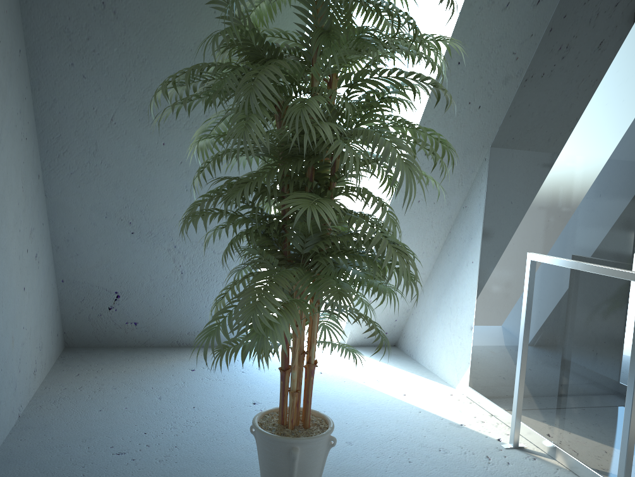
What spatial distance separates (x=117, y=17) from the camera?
2.24m

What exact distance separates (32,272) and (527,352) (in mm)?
2305

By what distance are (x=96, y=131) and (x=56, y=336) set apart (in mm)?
1331

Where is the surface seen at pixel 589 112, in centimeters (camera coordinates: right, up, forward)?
(111, 51, 228)

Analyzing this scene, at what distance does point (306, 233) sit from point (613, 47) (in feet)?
4.74

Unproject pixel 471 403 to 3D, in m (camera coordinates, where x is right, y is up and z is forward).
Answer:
(0.82, -0.88, 2.98)

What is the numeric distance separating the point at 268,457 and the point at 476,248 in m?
1.72

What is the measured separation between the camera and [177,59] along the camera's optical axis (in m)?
2.39

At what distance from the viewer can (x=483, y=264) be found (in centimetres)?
299

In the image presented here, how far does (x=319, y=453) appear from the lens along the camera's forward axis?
1.87 meters

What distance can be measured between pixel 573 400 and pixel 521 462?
1.10ft

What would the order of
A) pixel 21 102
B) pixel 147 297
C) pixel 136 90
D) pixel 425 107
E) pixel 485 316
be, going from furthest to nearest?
pixel 147 297 > pixel 485 316 > pixel 425 107 > pixel 136 90 > pixel 21 102

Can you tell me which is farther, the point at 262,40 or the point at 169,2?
the point at 169,2

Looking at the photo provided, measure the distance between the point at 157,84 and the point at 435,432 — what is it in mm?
2001

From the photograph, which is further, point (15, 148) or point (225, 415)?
point (225, 415)

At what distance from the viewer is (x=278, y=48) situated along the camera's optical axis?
1.78m

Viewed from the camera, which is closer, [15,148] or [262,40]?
[262,40]

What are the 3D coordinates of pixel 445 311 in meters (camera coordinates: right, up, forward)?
(0.77, -0.44, 3.37)

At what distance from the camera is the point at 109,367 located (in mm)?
3166

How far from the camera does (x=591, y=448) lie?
219 cm

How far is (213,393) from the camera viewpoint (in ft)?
9.43

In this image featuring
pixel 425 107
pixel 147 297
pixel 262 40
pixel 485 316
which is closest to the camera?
pixel 262 40

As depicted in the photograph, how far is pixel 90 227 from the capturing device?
115 inches
